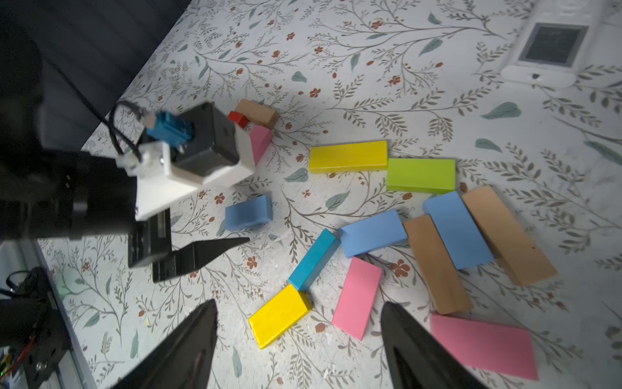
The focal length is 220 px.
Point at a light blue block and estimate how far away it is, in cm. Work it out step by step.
Pixel: (456, 227)
Edge pixels: (442, 240), (474, 222)
Apparent size = sqrt((474 - 442)**2 + (240 - 222)**2) = 37 px
Physical size ~ 3.0 cm
Distance = focal length * physical size / apparent size = 220 * 3.0 / 37 = 17.8 cm
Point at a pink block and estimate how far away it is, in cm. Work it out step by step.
Pixel: (351, 318)
Edge pixels: (341, 293), (372, 303)
Apparent size = sqrt((372 - 341)**2 + (303 - 293)**2) = 33 px
Physical size ~ 2.9 cm
Distance = focal length * physical size / apparent size = 220 * 2.9 / 33 = 19.3 cm
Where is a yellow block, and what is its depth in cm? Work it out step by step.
Pixel: (288, 305)
Edge pixels: (254, 335), (304, 293)
Apparent size = sqrt((304 - 254)**2 + (335 - 293)**2) = 65 px
Physical size ~ 6.3 cm
Distance = focal length * physical size / apparent size = 220 * 6.3 / 65 = 21.3 cm
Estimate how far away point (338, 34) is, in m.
0.348
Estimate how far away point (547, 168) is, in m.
0.195
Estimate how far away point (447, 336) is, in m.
0.169
